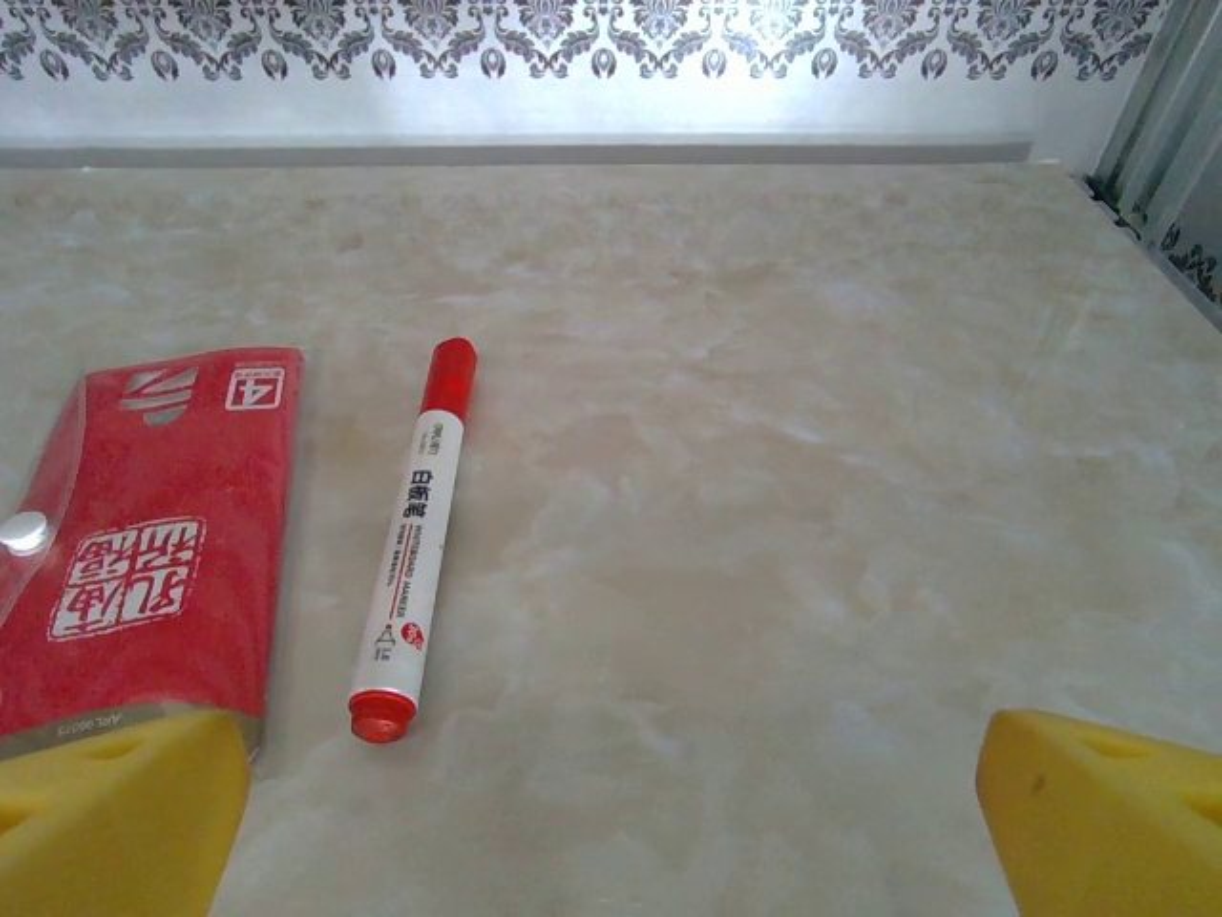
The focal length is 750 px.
**Let's figure out how wide the red-capped marker is. Give it in cm. Leave out the unit.**
1.6

**Camera distance of the red-capped marker in cm? Leave out the unit.**
20.8

